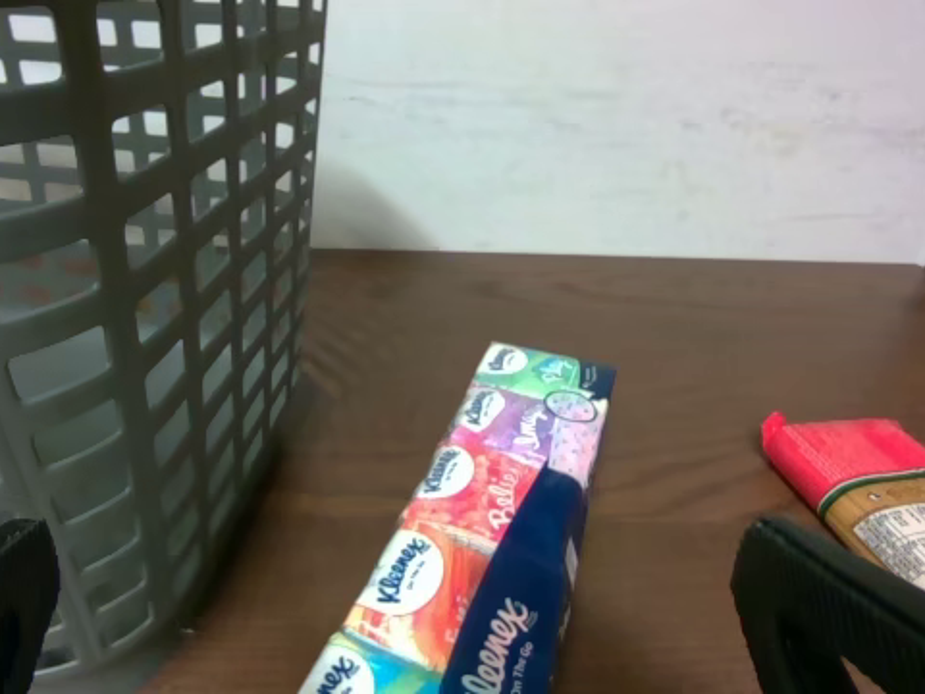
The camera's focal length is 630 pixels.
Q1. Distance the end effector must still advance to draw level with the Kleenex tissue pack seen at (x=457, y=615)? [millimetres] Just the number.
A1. 84

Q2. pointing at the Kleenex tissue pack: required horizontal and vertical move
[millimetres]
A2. right 20 and down 103

